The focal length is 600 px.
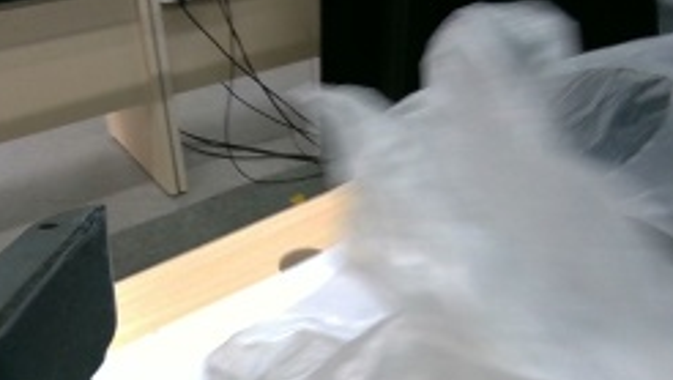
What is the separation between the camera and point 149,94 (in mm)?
1678

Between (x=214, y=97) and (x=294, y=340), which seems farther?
(x=214, y=97)

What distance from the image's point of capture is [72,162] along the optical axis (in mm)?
2070

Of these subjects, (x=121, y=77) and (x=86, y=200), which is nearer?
(x=121, y=77)

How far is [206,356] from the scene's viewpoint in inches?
16.09

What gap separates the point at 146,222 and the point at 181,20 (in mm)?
606

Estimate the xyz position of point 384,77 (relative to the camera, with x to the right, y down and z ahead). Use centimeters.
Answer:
(11.9, -28.9, 154.9)

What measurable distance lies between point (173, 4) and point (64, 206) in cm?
74.6

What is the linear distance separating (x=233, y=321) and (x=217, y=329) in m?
0.014

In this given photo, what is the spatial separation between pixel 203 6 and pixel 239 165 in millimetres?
597

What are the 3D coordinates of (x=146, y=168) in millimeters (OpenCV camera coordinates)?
(-656, -76, 1997)

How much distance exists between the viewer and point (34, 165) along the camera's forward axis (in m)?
2.053

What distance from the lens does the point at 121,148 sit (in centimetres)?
216.7

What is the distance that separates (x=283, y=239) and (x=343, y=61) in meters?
1.027

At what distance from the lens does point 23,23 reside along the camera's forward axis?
1369 mm

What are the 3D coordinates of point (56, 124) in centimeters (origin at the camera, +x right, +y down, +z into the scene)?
(-75.6, -17.7, 154.0)

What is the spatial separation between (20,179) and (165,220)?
62.8 centimetres

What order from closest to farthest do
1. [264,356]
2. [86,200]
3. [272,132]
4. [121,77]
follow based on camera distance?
1. [264,356]
2. [121,77]
3. [86,200]
4. [272,132]

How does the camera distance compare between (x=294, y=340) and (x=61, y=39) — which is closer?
(x=294, y=340)

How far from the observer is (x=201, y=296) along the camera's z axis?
49.2 cm

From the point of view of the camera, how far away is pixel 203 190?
75.43 inches

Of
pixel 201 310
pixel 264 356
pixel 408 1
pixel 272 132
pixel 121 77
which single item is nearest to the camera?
pixel 264 356

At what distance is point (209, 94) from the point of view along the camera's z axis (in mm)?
2456
